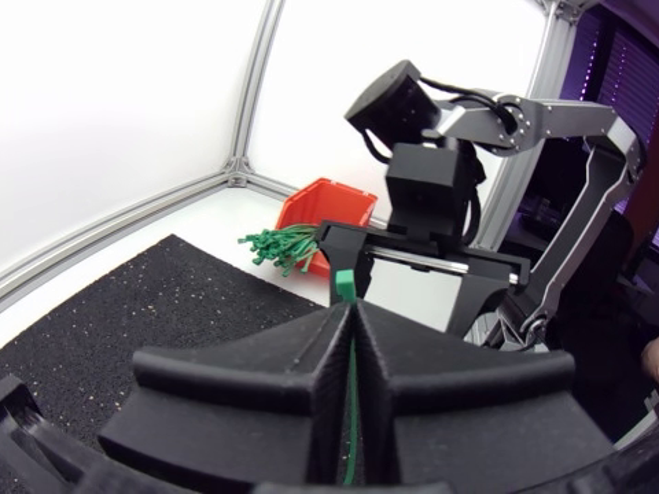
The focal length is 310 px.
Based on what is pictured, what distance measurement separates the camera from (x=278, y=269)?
580 millimetres

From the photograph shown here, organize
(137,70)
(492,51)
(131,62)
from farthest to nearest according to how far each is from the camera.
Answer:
(492,51), (137,70), (131,62)

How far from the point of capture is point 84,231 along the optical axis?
441 mm

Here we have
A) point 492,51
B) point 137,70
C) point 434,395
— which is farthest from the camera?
point 492,51

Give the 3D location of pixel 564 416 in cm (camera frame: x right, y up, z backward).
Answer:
(3.3, -2.6, -3.1)

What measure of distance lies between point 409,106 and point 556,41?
0.65m

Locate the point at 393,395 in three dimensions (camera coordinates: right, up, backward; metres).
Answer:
(0.008, -0.021, -0.039)

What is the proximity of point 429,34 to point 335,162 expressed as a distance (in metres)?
0.42

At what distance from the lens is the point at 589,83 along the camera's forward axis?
1591 millimetres

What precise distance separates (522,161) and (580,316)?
97.1 centimetres

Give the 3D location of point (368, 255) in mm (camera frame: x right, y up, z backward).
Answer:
(29, -7, -233)

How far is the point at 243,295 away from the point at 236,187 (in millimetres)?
478

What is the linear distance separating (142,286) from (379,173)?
0.61 m

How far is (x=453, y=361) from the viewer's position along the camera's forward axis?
0.05m

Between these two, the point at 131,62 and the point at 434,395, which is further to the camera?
the point at 131,62

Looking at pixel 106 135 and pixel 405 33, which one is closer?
pixel 106 135

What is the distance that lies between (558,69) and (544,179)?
1302mm

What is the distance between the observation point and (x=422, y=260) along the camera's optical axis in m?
0.20

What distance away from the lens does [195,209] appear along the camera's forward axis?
0.69m

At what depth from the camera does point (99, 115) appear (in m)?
0.40

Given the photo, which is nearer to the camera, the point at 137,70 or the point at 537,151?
the point at 137,70

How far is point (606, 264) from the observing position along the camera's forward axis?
39.21 inches

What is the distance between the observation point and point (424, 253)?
0.20 meters
